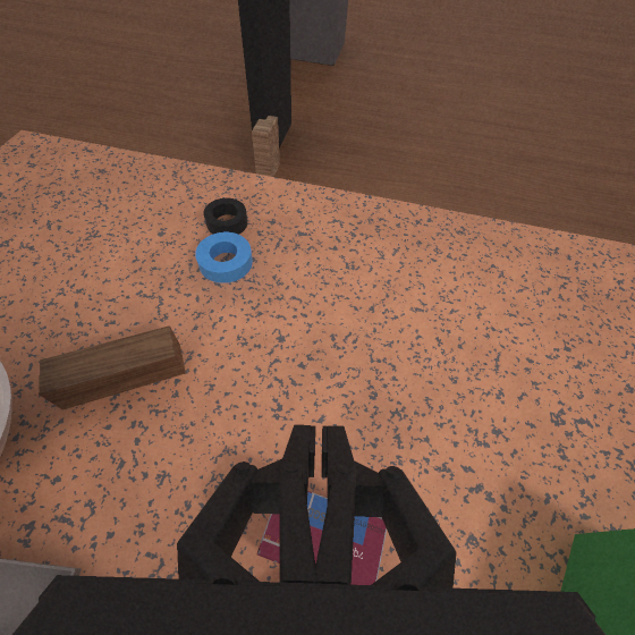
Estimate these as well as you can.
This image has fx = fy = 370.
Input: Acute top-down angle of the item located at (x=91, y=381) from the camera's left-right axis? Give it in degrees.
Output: Approximately 20°.
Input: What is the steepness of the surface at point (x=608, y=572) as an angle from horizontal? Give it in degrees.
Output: Approximately 90°.
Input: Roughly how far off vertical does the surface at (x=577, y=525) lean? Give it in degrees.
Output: Approximately 90°.
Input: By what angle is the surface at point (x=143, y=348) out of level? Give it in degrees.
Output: Approximately 0°.
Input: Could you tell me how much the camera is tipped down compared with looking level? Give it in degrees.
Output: Approximately 57°.
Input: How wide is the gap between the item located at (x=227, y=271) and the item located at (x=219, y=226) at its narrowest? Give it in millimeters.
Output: Approximately 10 millimeters.
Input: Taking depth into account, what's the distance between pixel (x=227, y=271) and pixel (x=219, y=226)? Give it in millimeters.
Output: Approximately 74 millimeters.
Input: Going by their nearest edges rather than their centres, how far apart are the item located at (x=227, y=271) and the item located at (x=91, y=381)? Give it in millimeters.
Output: Approximately 87 millimeters.
